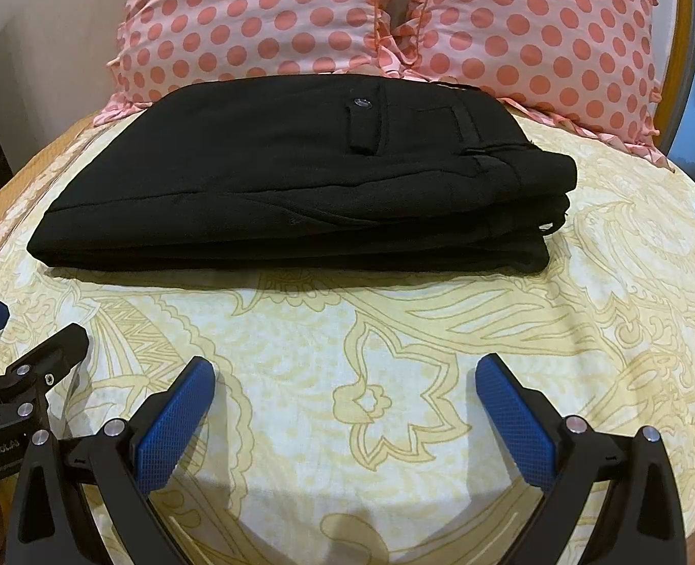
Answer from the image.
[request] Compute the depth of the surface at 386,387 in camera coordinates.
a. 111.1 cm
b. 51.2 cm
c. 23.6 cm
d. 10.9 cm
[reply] d.
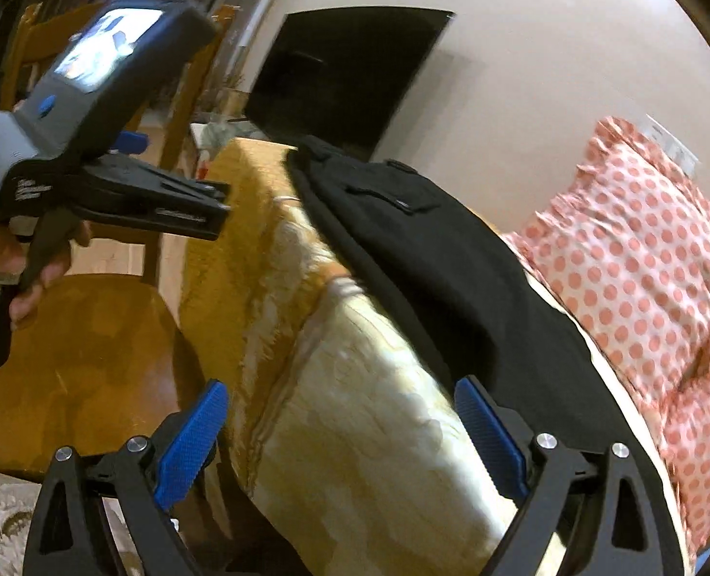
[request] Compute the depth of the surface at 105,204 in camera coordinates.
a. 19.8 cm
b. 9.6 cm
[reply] b.
